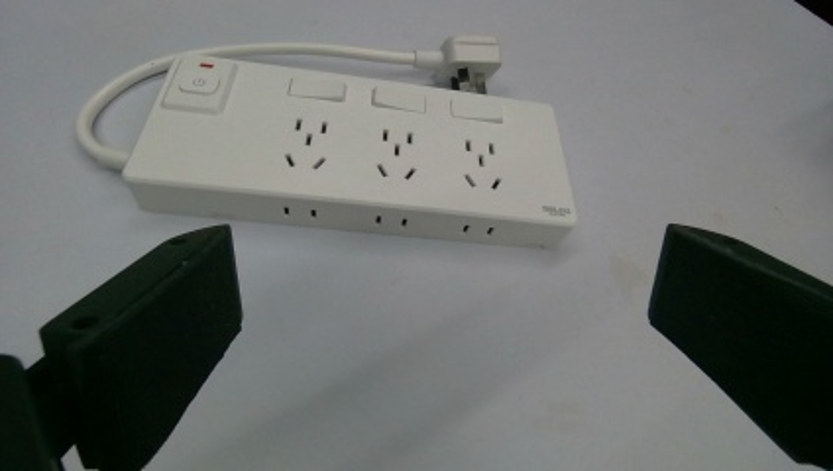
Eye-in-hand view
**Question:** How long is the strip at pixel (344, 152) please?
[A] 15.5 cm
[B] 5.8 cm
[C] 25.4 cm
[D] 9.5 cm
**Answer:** C

